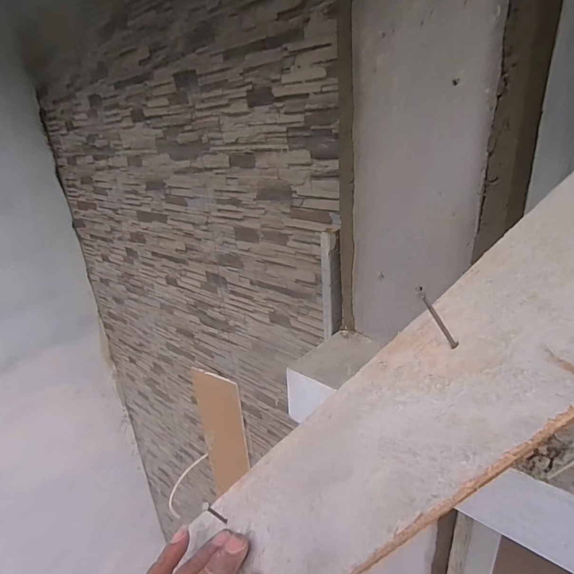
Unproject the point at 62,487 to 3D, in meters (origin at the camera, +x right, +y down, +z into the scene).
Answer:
(-0.876, 0.786, 1.481)

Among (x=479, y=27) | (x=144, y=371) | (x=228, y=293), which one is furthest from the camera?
(x=144, y=371)

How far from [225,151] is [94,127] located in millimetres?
545

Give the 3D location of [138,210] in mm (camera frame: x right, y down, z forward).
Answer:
(-393, -202, 1025)

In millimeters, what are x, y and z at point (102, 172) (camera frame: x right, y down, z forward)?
(-515, -320, 1091)

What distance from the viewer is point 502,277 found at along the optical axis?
0.212m

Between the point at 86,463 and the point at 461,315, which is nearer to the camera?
the point at 461,315

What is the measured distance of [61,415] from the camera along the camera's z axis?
4.690ft

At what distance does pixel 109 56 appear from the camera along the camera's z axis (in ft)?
2.889

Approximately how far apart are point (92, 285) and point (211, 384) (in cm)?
66.1

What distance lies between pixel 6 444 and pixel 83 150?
104.8cm

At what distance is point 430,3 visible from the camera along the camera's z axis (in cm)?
36.0

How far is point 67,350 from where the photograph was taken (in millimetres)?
1429

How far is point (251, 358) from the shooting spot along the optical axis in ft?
2.904

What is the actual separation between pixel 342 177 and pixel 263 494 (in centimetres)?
36.9

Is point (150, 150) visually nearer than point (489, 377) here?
No

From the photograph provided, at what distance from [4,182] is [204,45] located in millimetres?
1068

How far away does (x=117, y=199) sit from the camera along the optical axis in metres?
1.085

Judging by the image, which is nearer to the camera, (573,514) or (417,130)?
(573,514)

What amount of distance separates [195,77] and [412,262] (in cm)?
53.4

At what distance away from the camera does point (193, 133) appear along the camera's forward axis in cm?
76.2

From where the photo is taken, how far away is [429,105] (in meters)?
0.388

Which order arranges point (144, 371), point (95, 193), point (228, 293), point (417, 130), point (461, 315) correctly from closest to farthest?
point (461, 315), point (417, 130), point (228, 293), point (95, 193), point (144, 371)
